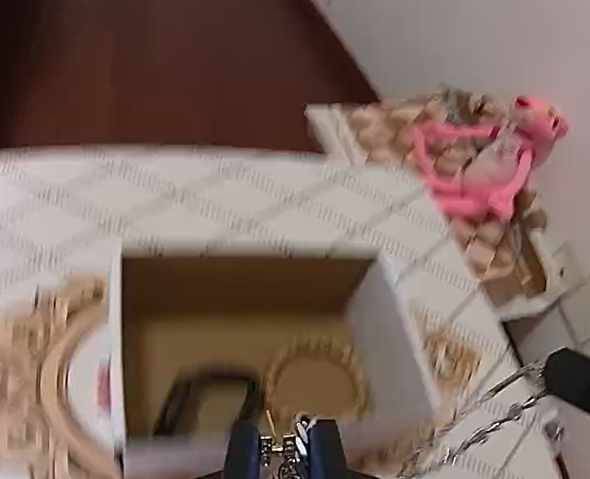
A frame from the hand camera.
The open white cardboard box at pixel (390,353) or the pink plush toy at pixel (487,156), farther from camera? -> the pink plush toy
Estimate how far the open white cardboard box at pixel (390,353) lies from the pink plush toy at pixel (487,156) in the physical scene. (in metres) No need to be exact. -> 0.67 metres
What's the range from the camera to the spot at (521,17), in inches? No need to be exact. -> 35 inches
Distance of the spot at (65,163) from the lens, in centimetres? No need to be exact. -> 41 centimetres
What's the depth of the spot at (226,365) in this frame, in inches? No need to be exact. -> 13 inches
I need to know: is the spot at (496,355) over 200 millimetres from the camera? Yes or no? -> yes
